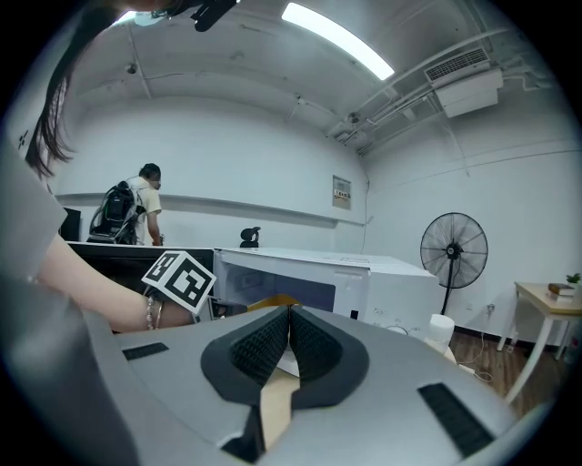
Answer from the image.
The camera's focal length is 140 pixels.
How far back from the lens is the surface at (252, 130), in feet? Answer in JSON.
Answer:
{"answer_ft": 5.3}
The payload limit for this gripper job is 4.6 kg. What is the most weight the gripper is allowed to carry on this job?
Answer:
4.6 kg
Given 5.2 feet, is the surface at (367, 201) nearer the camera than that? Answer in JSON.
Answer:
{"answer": false}
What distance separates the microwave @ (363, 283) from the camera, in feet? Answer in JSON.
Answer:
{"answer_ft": 0.5}
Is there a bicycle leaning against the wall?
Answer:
No, there is no bicycle in view.
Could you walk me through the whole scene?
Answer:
A dark two-jawed gripper points into a white-walled room, with a white microwave-like appliance just beyond it. Someone's arm with a bracelet and a black-and-white marker cube is on the left, and a person wearing a backpack stands farther back. A large black fan and a wooden-topped table are on the right, under a ceiling with exposed pipes and a bright strip light.
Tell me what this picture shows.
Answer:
It shows a wide-angle view over a gripper in a white room, with a white appliance ahead, people on the left and a standing fan on the right.
